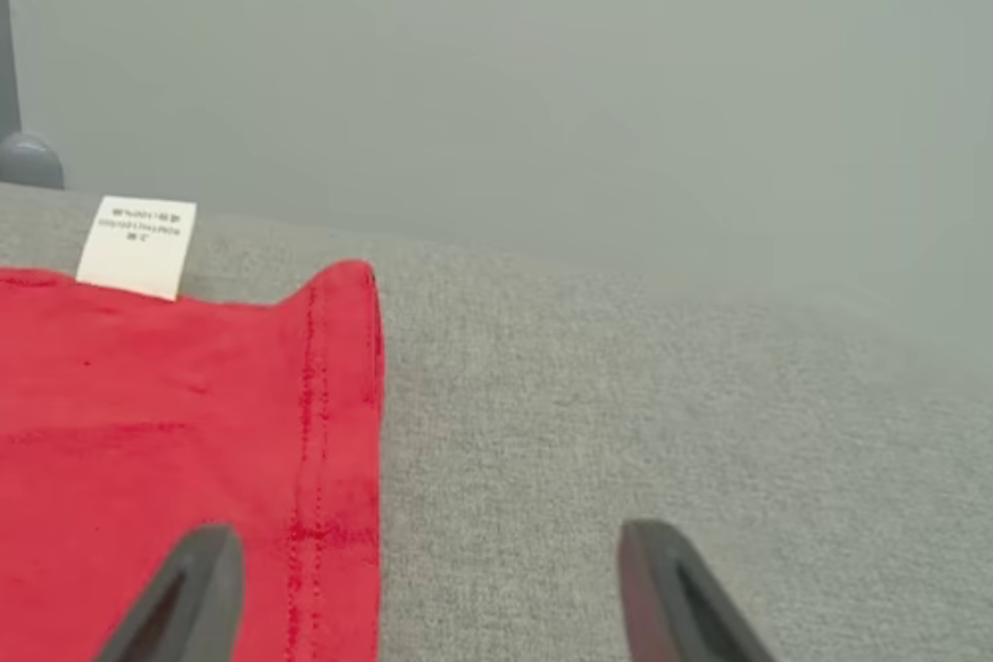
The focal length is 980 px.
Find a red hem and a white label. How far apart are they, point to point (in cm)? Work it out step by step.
Red hem: pixel (331, 555), depth ~ 19.7 cm
White label: pixel (137, 246), depth ~ 26.3 cm
Offset across the image ~ 9.6 cm
Depth offset = 26.3 - 19.7 = 6.6 cm
Total distance = sqrt(offset across the image**2 + depth offset**2) = sqrt(9.6**2 + 6.6**2) = 11.6 cm
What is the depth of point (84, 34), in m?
0.572
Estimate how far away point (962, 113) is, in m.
0.584
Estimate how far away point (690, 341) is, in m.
0.322
